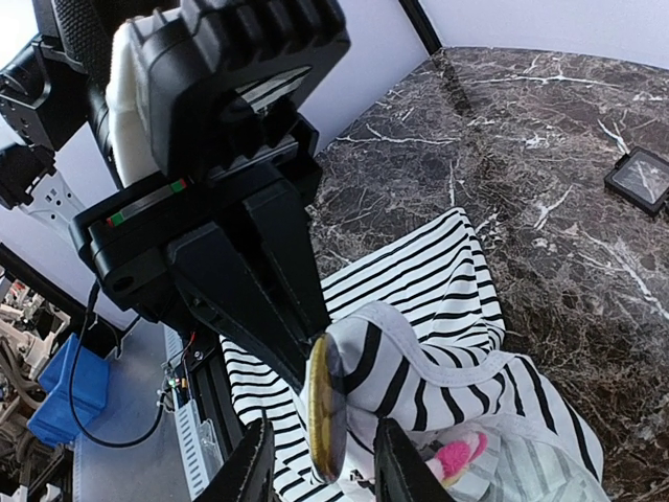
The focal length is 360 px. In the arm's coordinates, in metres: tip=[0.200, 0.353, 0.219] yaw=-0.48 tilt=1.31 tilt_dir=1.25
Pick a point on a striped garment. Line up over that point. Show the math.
Striped garment: at (467, 384)
Where the gripper would land: (333, 436)
Gap right in the picture ≈ 0.033 m
Gap up in the picture ≈ 0.033 m
Picture right, in the arm's axes = (cos(yaw), sin(yaw)) = (cos(-0.48), sin(-0.48)) = (0.887, -0.462)
Picture up, in the arm's axes = (-sin(yaw), cos(yaw)) = (0.462, 0.887)
Move = gap right · picture right + gap up · picture up = 0.033 · (0.887, -0.462) + 0.033 · (0.462, 0.887) = (0.045, 0.014) m
New position = tip + move = (0.200, 0.353) + (0.045, 0.014) = (0.245, 0.367) m
Distance to move = √(0.045² + 0.014²) = 0.047 m
Lined up before the move (within 0.02 m)? 0.047 ≥ 0.02, so no
